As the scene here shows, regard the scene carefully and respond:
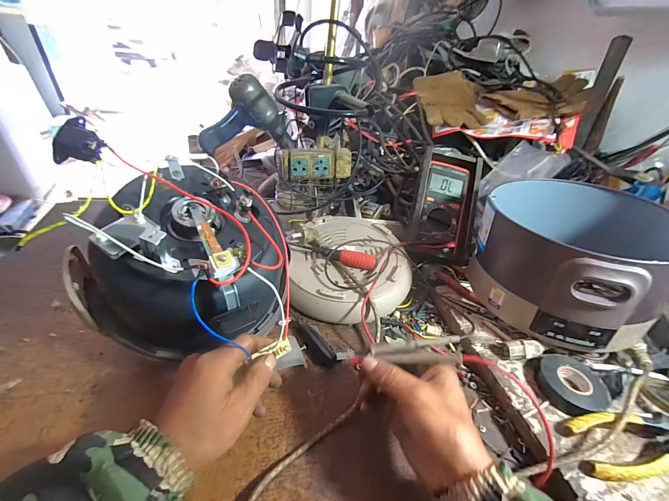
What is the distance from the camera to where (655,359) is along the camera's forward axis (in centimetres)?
42.6

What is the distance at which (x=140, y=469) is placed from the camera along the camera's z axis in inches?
8.77

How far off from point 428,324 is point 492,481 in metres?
0.256

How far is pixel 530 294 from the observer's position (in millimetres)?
406

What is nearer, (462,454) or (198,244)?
(462,454)

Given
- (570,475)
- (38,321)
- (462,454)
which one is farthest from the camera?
(38,321)

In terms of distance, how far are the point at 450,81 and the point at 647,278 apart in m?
0.653

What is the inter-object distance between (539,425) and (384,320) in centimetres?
21.6

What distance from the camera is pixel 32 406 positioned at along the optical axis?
0.322 m

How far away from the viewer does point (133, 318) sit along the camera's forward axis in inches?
12.41

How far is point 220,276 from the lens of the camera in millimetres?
280

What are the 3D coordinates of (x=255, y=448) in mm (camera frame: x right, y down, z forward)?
(-80, 202, 324)

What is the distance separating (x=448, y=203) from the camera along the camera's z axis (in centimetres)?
58.7

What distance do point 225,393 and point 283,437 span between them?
103 mm

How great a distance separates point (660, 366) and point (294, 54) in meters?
0.641

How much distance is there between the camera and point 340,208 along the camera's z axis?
68.5cm

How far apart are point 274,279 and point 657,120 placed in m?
0.914

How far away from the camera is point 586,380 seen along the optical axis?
1.251 ft

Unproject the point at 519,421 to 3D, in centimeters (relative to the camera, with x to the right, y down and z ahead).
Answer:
(21.3, 19.6, 36.4)

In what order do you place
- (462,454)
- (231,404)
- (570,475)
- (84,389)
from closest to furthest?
(462,454)
(231,404)
(570,475)
(84,389)

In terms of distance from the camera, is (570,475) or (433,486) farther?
(570,475)

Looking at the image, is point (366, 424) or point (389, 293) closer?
point (366, 424)

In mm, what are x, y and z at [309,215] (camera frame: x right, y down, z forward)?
(-54, -78, 698)
